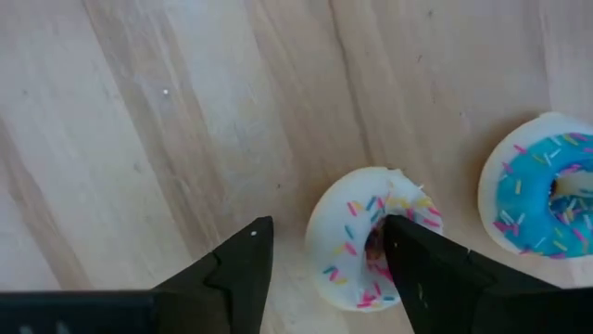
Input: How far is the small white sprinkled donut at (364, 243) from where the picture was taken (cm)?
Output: About 9.8 cm
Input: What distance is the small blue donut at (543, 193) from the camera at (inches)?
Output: About 3.6 in
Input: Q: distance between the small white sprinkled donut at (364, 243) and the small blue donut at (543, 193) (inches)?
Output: About 2.2 in
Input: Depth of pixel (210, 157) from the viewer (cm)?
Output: About 10.0 cm
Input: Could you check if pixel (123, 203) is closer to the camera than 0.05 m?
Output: No
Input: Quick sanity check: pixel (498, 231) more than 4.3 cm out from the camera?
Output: Yes
